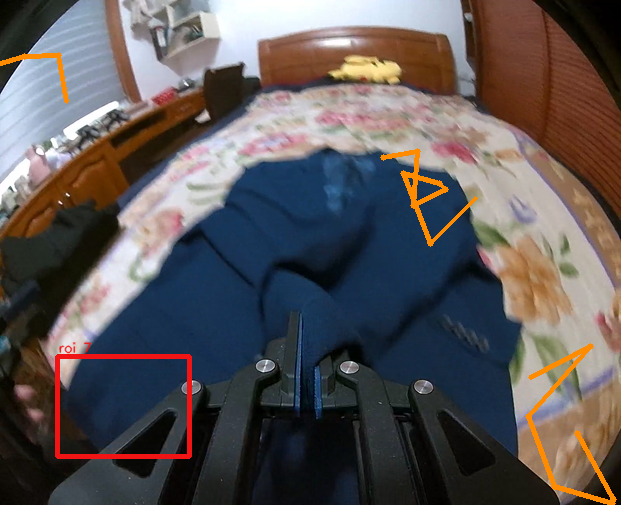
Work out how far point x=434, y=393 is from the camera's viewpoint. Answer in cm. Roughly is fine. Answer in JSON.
{"answer_cm": 6}
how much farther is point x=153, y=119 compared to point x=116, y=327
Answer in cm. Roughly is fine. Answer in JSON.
{"answer_cm": 90}
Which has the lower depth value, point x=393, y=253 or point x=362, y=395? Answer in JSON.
{"answer": "point x=362, y=395"}
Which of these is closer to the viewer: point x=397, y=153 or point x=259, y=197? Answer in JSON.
{"answer": "point x=259, y=197"}
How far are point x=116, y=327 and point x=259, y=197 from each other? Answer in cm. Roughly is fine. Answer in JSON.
{"answer_cm": 30}
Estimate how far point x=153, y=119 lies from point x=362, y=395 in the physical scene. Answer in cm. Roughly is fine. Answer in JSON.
{"answer_cm": 175}
